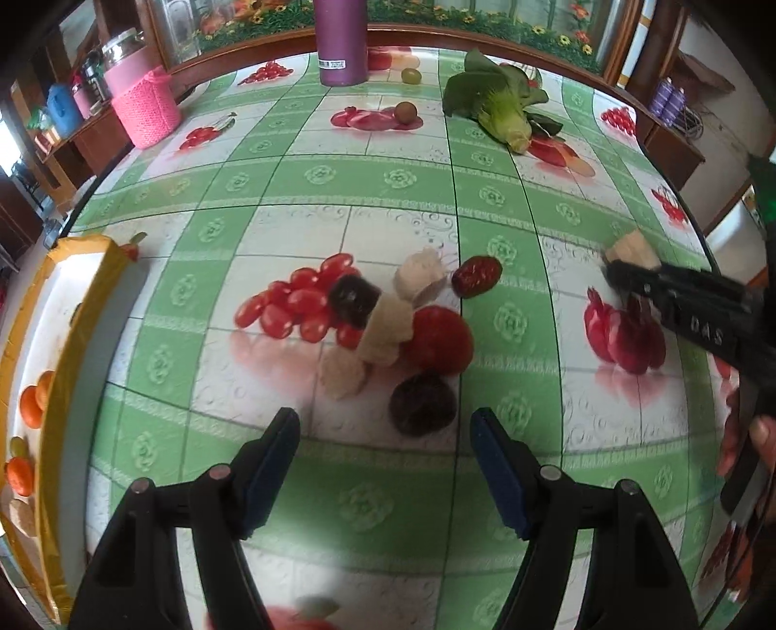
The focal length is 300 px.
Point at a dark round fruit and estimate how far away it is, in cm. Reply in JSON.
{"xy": [424, 405], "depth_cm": 11.4}
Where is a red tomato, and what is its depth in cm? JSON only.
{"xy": [440, 346], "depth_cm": 11.9}
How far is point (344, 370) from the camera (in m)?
0.125
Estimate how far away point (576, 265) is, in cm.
16.9
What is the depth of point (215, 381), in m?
0.135
